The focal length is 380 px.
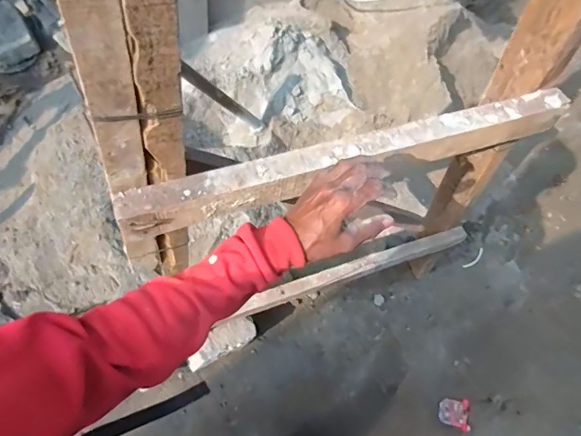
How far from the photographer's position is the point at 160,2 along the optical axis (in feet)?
1.04

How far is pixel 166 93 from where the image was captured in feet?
1.29

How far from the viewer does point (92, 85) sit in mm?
354

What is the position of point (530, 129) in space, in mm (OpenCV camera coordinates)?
(401, -149, 655)

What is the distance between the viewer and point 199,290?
367mm

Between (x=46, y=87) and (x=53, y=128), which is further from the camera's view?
(x=46, y=87)

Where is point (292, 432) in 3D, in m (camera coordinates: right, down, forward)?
(0.003, 0.679, 1.242)

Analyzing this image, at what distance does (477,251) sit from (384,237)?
1.261 ft

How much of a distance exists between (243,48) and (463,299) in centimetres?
127.6

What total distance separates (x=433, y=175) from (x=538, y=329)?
70.6 centimetres

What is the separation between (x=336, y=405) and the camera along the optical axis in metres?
1.33

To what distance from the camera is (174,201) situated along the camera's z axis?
49.4 cm

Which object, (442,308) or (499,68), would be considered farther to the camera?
(442,308)

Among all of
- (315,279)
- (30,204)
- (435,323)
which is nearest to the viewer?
(315,279)

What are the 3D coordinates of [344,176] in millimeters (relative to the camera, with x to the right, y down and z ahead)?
(59, -47, 426)

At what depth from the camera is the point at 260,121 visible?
1429mm

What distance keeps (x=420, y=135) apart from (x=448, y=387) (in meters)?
1.06

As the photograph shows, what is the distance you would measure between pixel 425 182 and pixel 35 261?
1.42m

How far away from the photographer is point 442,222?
1.09 metres

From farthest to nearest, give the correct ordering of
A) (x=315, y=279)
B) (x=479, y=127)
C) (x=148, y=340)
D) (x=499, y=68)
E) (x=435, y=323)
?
1. (x=435, y=323)
2. (x=315, y=279)
3. (x=499, y=68)
4. (x=479, y=127)
5. (x=148, y=340)

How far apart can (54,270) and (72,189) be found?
0.28 metres

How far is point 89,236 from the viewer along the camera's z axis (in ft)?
3.90

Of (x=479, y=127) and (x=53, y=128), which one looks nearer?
(x=479, y=127)
